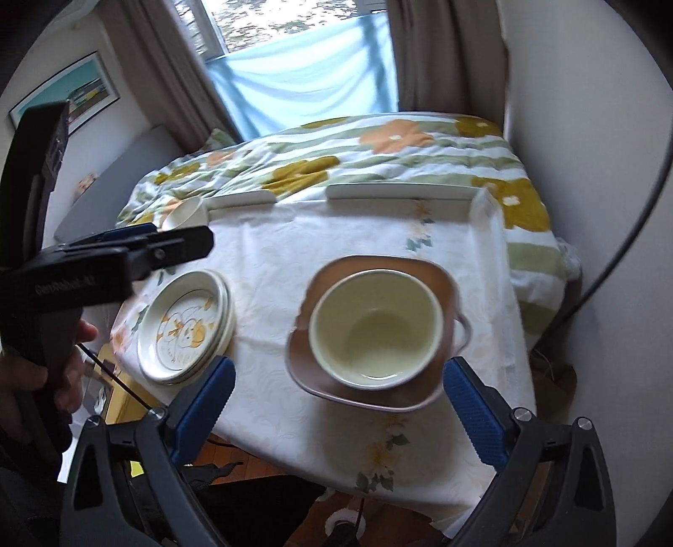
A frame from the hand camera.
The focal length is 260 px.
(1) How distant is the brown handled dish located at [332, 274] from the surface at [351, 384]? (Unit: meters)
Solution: About 0.117 m
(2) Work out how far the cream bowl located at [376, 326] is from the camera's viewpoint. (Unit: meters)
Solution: About 0.265 m
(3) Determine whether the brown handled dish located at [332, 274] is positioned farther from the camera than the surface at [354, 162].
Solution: No
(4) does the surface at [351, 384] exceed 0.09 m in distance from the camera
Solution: Yes
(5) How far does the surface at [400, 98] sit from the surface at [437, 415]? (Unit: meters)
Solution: About 1.470 m
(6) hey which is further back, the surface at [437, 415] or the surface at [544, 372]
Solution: The surface at [544, 372]
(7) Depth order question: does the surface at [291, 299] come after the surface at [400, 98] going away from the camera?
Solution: No
